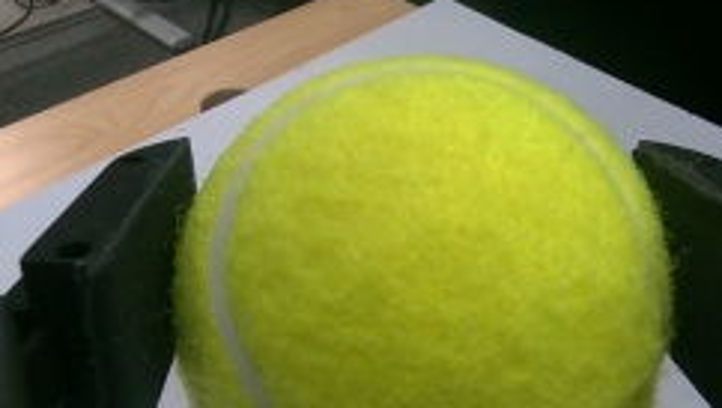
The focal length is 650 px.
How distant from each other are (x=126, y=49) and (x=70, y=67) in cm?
16.5

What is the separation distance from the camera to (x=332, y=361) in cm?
7.8

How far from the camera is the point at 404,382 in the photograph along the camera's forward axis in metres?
0.076

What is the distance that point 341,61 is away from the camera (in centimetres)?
53.1

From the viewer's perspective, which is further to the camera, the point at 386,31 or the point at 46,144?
the point at 386,31

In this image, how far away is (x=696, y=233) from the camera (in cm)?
9.3

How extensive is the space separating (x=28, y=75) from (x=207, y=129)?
4.858 feet

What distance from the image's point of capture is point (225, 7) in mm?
2024

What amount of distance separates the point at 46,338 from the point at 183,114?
0.440 meters

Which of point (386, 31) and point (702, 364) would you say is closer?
point (702, 364)

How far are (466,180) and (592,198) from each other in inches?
0.69

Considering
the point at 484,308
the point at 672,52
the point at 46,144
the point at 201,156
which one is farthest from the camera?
the point at 672,52

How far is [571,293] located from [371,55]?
0.484 m

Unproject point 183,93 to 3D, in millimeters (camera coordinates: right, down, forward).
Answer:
(-139, -86, 517)

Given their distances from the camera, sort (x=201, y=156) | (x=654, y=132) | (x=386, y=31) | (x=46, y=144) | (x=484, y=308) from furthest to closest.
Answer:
(x=386, y=31) → (x=654, y=132) → (x=46, y=144) → (x=201, y=156) → (x=484, y=308)

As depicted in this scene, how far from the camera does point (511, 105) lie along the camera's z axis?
0.088 metres

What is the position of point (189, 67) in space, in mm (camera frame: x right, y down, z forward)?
(-142, -114, 547)

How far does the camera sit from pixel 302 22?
619 millimetres

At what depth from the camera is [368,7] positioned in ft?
2.143

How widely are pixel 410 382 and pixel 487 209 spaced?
0.023 meters

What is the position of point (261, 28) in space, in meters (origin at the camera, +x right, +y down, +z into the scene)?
(-0.091, -0.161, 0.605)

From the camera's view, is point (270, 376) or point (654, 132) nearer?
point (270, 376)

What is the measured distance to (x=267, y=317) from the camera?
81mm
